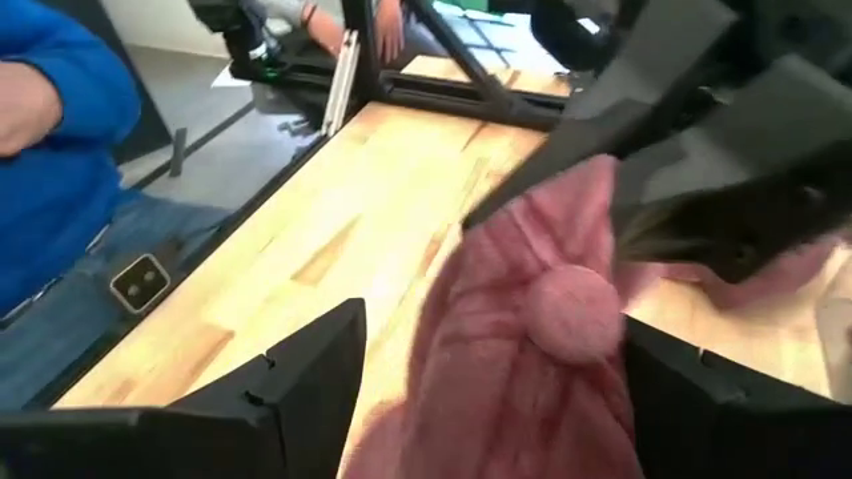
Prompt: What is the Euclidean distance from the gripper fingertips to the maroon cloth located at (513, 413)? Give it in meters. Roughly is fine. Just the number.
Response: 0.04

